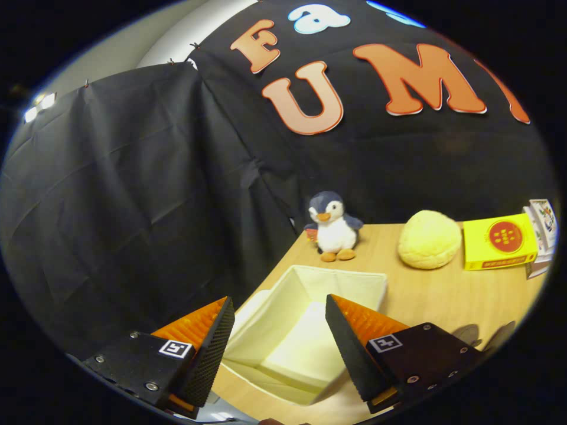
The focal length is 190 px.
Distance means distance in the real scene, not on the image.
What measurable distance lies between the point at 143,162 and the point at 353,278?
0.882 m

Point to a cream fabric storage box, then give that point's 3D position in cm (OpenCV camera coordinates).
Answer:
(301, 330), at (4.2, 29.5, 34.8)

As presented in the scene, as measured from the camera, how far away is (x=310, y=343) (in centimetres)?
31.2

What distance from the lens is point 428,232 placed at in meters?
0.359

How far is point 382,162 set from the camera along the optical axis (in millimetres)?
593

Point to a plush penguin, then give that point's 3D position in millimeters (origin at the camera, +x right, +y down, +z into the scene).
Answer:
(333, 227), at (147, 49, 548)

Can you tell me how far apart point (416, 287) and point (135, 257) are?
3.056 feet

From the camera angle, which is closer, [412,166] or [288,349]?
[288,349]

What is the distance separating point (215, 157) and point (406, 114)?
2.664 ft

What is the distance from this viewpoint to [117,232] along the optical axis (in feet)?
1.789

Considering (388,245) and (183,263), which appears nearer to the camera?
(388,245)

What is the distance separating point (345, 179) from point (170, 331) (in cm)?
76.9

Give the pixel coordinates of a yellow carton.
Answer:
[499,241]

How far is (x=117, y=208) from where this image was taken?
0.554m

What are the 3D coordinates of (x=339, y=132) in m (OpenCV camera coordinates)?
(0.205, -0.334, 0.629)

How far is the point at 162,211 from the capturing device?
68.8 cm

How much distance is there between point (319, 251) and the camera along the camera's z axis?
2.099 feet

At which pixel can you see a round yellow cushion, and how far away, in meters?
(429, 239), 0.350 meters

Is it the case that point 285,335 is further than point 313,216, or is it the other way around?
point 313,216

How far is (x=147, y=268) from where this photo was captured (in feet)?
1.984

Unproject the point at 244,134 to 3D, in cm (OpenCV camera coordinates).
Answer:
(-19.2, -44.6, 88.4)

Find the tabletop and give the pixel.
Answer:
(437, 295)
